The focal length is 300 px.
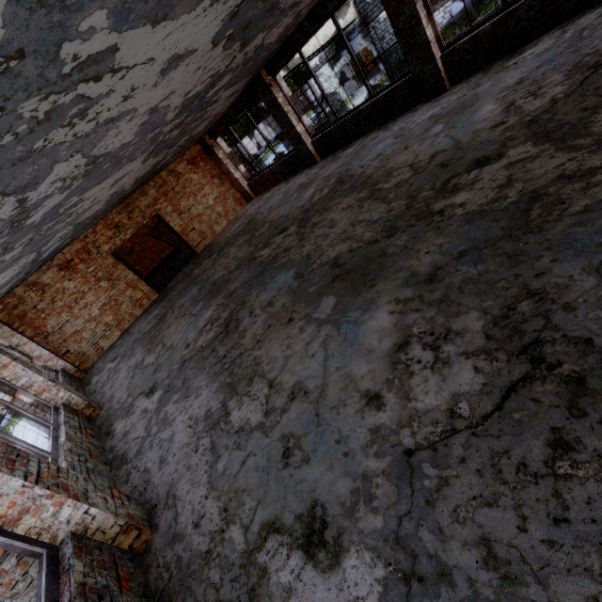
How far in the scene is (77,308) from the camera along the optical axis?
10312 millimetres

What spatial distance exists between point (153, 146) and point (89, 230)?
214 inches

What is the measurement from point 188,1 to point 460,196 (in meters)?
3.50

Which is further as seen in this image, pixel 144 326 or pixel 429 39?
pixel 144 326

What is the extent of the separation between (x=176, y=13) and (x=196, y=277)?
761 cm

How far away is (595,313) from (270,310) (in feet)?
12.1

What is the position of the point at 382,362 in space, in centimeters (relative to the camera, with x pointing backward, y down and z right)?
(-266, 54, 72)

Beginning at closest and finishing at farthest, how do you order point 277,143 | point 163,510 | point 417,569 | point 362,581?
point 417,569 < point 362,581 < point 163,510 < point 277,143

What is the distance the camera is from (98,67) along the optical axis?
8.66ft

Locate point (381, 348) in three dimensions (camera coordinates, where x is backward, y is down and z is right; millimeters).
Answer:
(-2781, 439, 743)

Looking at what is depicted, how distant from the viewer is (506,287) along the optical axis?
2414mm

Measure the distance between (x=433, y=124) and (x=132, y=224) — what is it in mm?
10536

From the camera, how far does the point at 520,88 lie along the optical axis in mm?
4754

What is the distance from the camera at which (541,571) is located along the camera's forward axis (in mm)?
1316

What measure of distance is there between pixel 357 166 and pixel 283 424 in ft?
21.1

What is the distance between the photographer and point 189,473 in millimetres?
3229

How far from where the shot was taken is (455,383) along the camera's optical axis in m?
2.13

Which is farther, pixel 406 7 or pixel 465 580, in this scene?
pixel 406 7

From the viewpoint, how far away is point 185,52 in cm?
380

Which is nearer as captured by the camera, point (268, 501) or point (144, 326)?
point (268, 501)

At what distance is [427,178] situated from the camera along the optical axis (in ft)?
15.1

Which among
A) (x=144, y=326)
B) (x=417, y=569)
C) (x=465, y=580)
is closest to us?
(x=465, y=580)

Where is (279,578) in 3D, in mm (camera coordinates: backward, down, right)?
(-1948, 1799, -137)
